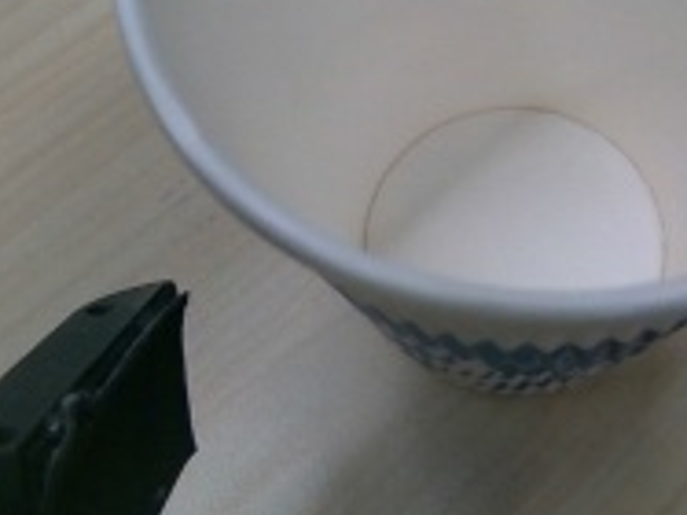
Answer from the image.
- What's the z-distance of the paper cup seen at [563, 93] from the camera?
A) 43.5 centimeters B) 15.5 centimeters C) 25.9 centimeters
- B) 15.5 centimeters
- How far back from the lens is point [295, 469]?
A) 25.4 centimeters B) 8.4 centimeters C) 4.8 centimeters D) 14.6 centimeters
- D) 14.6 centimeters
- What distance separates point [439, 207] from the camera?
A) 9.4 centimeters B) 45.5 centimeters C) 15.9 centimeters D) 26.9 centimeters
- C) 15.9 centimeters
